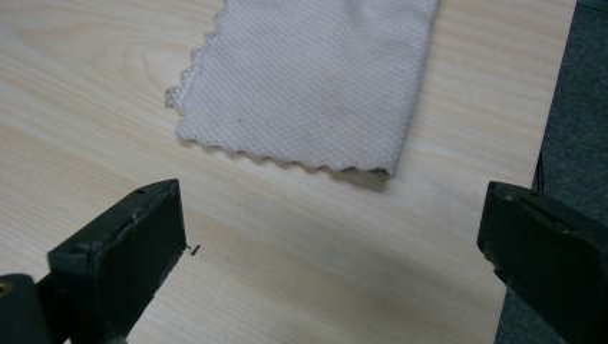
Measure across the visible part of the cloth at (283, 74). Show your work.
True size: about 12.6 cm
Opposite edges: (190, 65), (418, 88)
Size in pixels = sqrt((418 - 190)^2 + (88 - 65)^2) = 229 px
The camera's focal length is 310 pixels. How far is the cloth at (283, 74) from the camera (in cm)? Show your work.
Distance = focal length * true size / size in pixels = 310 * 12.6 / 229 = 17.1 cm
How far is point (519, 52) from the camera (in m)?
0.16
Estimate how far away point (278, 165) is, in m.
0.15
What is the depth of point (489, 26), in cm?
16.7
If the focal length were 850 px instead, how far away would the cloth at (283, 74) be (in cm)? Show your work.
Distance = focal length * true size / size in pixels = 850 * 12.6 / 229 = 46.8 cm
